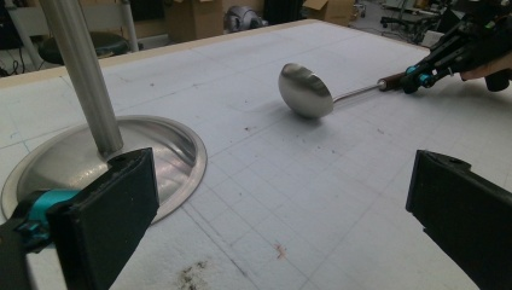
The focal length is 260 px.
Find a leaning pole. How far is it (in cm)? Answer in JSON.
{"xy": [85, 77], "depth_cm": 17.2}
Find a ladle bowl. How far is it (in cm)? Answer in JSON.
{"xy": [306, 91], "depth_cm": 26.6}
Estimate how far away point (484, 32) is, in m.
0.312
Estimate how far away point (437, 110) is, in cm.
34.9
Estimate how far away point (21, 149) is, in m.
0.229
